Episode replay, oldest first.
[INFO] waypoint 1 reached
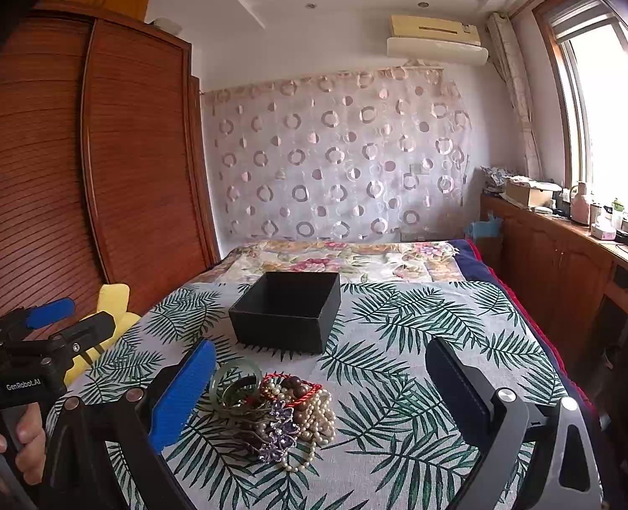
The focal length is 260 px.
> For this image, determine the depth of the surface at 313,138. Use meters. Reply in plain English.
The camera sees the surface at 313,138 at a depth of 2.03 meters.
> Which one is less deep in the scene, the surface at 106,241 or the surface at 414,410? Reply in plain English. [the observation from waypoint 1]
In the comparison between the surface at 106,241 and the surface at 414,410, the closer to the camera is the surface at 414,410.
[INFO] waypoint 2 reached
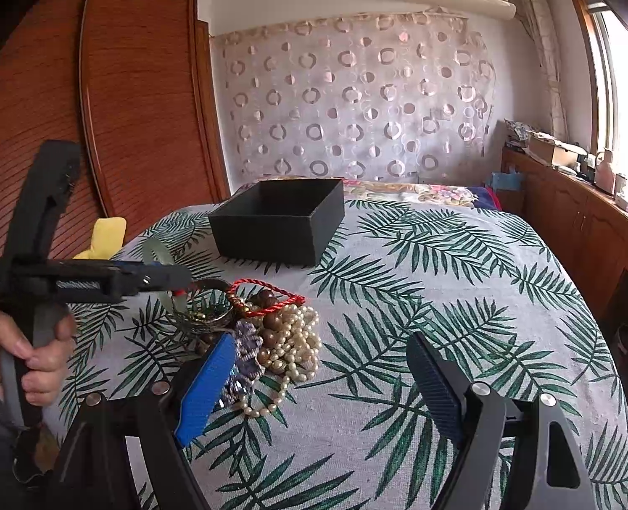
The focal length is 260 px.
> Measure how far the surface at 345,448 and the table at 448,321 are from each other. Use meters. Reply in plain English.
The Euclidean distance from the surface at 345,448 to the table at 448,321 measures 0.13 meters.
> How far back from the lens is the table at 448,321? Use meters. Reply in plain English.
The depth at the table at 448,321 is 0.18 meters.
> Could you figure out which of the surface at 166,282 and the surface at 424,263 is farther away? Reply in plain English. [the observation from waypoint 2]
Of the surface at 166,282 and the surface at 424,263, the more distant from the viewpoint is the surface at 424,263.
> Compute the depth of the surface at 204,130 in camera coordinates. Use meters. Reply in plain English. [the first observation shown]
Seen from the camera, the surface at 204,130 lies at a depth of 2.13 meters.
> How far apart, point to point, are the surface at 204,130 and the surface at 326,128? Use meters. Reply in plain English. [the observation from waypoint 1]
distance from the surface at 204,130 to the surface at 326,128 is roughly 1.18 meters
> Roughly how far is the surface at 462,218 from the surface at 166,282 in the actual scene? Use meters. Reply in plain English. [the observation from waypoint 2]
The vector from the surface at 462,218 to the surface at 166,282 has a length of 0.37 meters.
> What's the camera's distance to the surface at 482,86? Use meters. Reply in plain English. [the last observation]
The surface at 482,86 has a depth from the camera of 1.38 meters.
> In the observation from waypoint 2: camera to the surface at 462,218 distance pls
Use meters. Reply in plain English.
Seen from the camera, the surface at 462,218 lies at a depth of 0.33 meters.
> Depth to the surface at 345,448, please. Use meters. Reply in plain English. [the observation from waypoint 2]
The surface at 345,448 appears at a camera distance of 0.11 meters.
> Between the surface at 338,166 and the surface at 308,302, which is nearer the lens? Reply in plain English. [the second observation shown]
Depth-wise, of the surface at 308,302 and the surface at 338,166, the nearer is the surface at 308,302.
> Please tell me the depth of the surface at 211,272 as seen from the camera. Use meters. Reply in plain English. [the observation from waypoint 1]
Measured from the camera, the surface at 211,272 is 1.25 meters away.
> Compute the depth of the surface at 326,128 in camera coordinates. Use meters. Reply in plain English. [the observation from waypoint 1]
From where the picture was taken, the surface at 326,128 is about 1.98 meters away.
